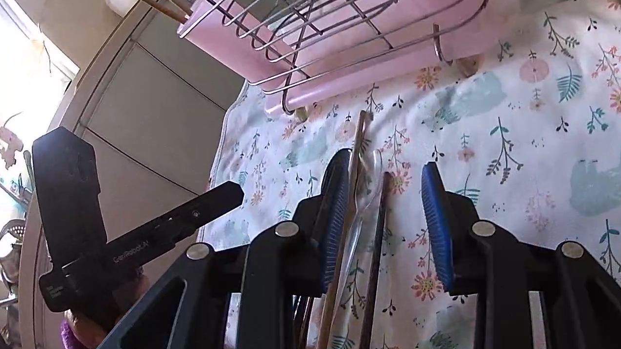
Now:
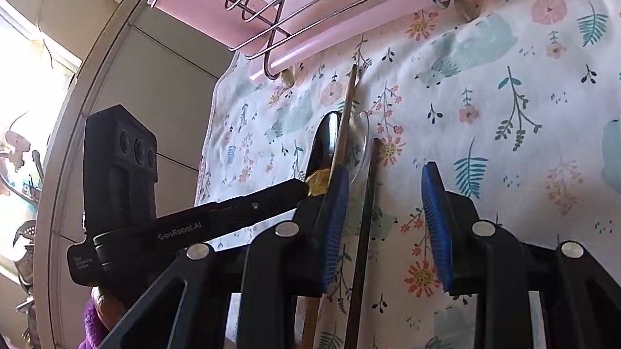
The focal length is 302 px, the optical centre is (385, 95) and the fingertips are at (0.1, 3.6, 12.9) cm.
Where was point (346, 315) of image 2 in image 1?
[359, 320]
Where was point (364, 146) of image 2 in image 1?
[375, 178]
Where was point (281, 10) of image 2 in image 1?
[300, 52]
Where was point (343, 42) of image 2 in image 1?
[358, 88]
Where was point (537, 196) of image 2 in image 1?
[519, 218]
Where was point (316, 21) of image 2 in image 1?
[335, 68]
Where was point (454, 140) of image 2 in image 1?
[453, 174]
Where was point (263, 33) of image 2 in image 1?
[285, 73]
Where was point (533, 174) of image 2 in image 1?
[516, 202]
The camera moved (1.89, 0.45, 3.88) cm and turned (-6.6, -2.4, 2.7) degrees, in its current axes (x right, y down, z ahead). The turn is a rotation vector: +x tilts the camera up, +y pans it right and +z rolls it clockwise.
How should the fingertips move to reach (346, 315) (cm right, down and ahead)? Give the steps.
Same point in image 1: (359, 320)
Lens distortion: too large to triangulate
Estimated depth ≈ 14.3 cm
Right of the camera ≈ -2.4 cm
Down from the camera ≈ 13.1 cm
From the fingertips = (right, down, depth) - fingertips = (-2.4, 13.1, 14.3) - (0.1, 3.6, 12.9) = (-2.5, 9.5, 1.4) cm
Would the fingertips close on that exact spot? no
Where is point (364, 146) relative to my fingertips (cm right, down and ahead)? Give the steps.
Same point in image 1: (375, 178)
Lens distortion: small
Corrected for the turn = (375, 178) rotated by (6.6, 2.4, -2.7) degrees = (391, 142)
Shift in x = 391 - 364 = 27 px
Pixels from centre = 391 - 385 = 6 px
Depth = (focal length × move right - pixels from centre × move ahead) / shift = (302 × 1.89 - 6 × 3.88) / 27 = (570.78 - 23.28) / 27 = 547.5 / 27 = 20.3 cm
Right of the camera = (x - centre x) × depth / focal length = (364 - 385) × 20.3 / 302 = -1.4 cm
Down from the camera = (y - centre y) × depth / focal length = (146 - 95) × 20.3 / 302 = 3.4 cm
From the fingertips = (right, down, depth) - fingertips = (-1.4, 3.4, 20.3) - (0.1, 3.6, 12.9) = (-1.5, -0.2, 7.4) cm
Would the fingertips close on that exact spot? no
